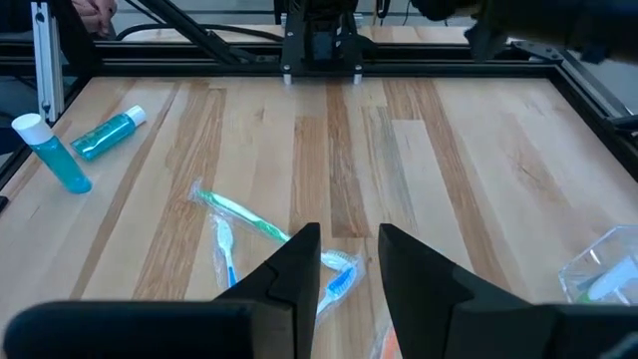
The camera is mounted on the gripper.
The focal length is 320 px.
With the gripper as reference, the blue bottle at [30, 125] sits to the left.
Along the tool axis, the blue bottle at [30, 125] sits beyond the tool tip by 194 millimeters.
